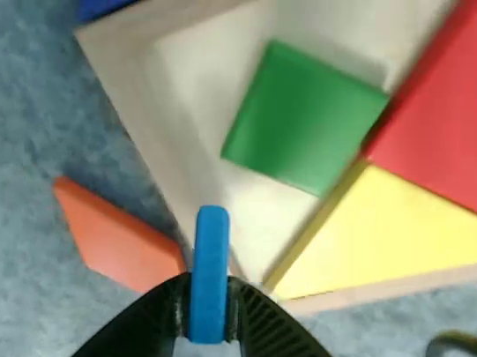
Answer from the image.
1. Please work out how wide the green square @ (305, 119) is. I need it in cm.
approximately 3.7 cm
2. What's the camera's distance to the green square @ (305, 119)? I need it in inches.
approximately 4.5 in
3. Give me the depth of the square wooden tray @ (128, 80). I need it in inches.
approximately 4.6 in
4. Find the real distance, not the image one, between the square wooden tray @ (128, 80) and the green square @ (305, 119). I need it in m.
approximately 0.053 m
